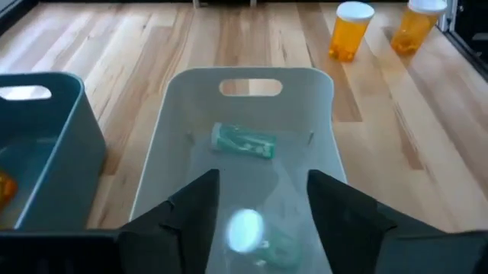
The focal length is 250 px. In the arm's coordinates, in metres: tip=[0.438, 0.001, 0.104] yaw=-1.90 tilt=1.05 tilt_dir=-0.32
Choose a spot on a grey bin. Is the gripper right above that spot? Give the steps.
Grey bin: pixel (63, 172)
Spot straight below the gripper: (261, 254)
Offset right in the image ~ -0.143 m
Offset up in the image ~ 0.040 m
Image right, in the arm's axes = (cos(yaw), sin(yaw)) = (cos(-1.90), sin(-1.90)) = (-0.323, -0.946)
Image up, in the arm's axes = (-sin(yaw), cos(yaw)) = (0.946, -0.323)
Move = offset right * image right + offset up * image up = -0.143 * (-0.323, -0.946) + 0.040 * (0.946, -0.323) = (0.084, 0.122) m
Goal = tip + move = (0.438, 0.001) + (0.084, 0.122) = (0.522, 0.123) m
Distance to move = sqrt(0.084**2 + 0.122**2) = 0.148 m
Lined up (within 0.02 m)? 0.148 >= 0.02, so no
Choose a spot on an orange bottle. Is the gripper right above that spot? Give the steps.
Orange bottle: pixel (414, 36)
Spot straight below the gripper: (261, 254)
Offset right in the image ~ 0.233 m
Offset up in the image ~ 0.284 m
Image right, in the arm's axes = (cos(yaw), sin(yaw)) = (cos(-1.90), sin(-1.90)) = (-0.323, -0.946)
Image up, in the arm's axes = (-sin(yaw), cos(yaw)) = (0.946, -0.323)
Move = offset right * image right + offset up * image up = 0.233 * (-0.323, -0.946) + 0.284 * (0.946, -0.323) = (0.193, -0.312) m
Goal = tip + move = (0.438, 0.001) + (0.193, -0.312) = (0.631, -0.311) m
Distance to move = sqrt(0.193**2 + (-0.312)**2) = 0.367 m
Lined up (within 0.02 m)? 0.367 >= 0.02, so no
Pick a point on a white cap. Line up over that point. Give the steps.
White cap: pixel (361, 14)
Spot straight below the gripper: (261, 254)
Offset right in the image ~ 0.139 m
Offset up in the image ~ 0.268 m
Image right, in the arm's axes = (cos(yaw), sin(yaw)) = (cos(-1.90), sin(-1.90)) = (-0.323, -0.946)
Image up, in the arm's axes = (-sin(yaw), cos(yaw)) = (0.946, -0.323)
Move = offset right * image right + offset up * image up = 0.139 * (-0.323, -0.946) + 0.268 * (0.946, -0.323) = (0.209, -0.218) m
Goal = tip + move = (0.438, 0.001) + (0.209, -0.218) = (0.647, -0.217) m
Distance to move = sqrt(0.209**2 + (-0.218)**2) = 0.302 m
Lined up before moving (within 0.02 m)? 0.302 >= 0.02, so no
